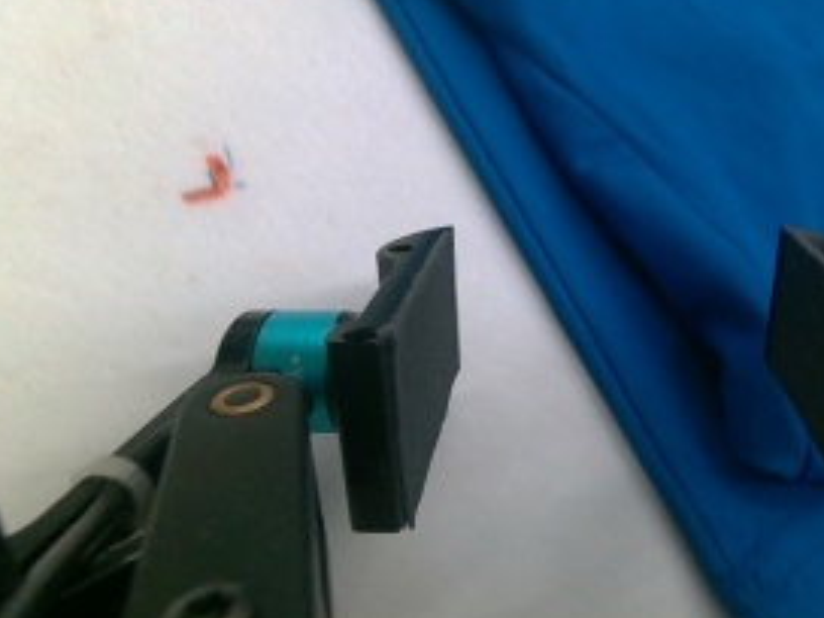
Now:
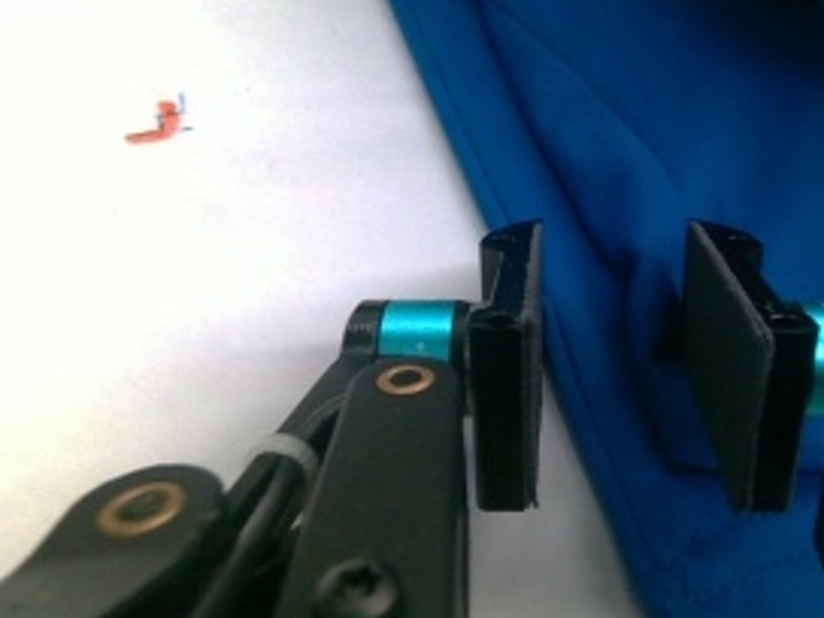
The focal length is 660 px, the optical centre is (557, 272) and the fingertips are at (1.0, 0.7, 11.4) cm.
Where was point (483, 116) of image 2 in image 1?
[511, 163]
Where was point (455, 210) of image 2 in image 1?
[502, 256]
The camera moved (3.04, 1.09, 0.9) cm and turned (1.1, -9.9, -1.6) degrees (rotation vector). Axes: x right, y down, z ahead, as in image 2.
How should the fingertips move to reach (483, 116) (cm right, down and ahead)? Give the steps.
In image 1: (511, 163)
Lens distortion: small
With the camera's turn undone = (511, 163) rotated by (-1.1, 9.9, 1.6) degrees = (628, 176)
Shift in x = 628 - 483 = 145 px
Pixels from centre = 628 - 557 = 71 px
Depth = (focal length * move right - pixels from centre * move ahead) / shift = (660 * 3.04 - 71 * 0.9) / 145 = (2006.4 - 63.9) / 145 = 1942.5 / 145 = 13.4 cm
Right of the camera = (x - centre x) * depth / focal length = (483 - 557) * 13.4 / 660 = -1.5 cm
Down from the camera = (y - centre y) * depth / focal length = (116 - 272) * 13.4 / 660 = -3.2 cm
From the fingertips = (right, down, depth) - fingertips = (-1.5, -3.2, 13.4) - (1.0, 0.7, 11.4) = (-2.5, -3.9, 2.0) cm
Between the fingers? no
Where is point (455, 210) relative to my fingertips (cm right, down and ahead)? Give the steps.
In image 1: (502, 256)
Lens distortion: small
With the camera's turn undone = (502, 256) rotated by (-1.1, 9.9, 1.6) degrees = (617, 269)
Shift in x = 617 - 455 = 162 px
Pixels from centre = 617 - 557 = 60 px
Depth = (focal length * move right - pixels from centre * move ahead) / shift = (660 * 3.04 - 60 * 0.9) / 162 = (2006.4 - 54) / 162 = 1952.4 / 162 = 12.1 cm
Right of the camera = (x - centre x) * depth / focal length = (455 - 557) * 12.1 / 660 = -1.9 cm
Down from the camera = (y - centre y) * depth / focal length = (210 - 272) * 12.1 / 660 = -1.1 cm
From the fingertips = (right, down, depth) - fingertips = (-1.9, -1.1, 12.1) - (1.0, 0.7, 11.4) = (-2.9, -1.8, 0.7) cm
Between the fingers? maybe
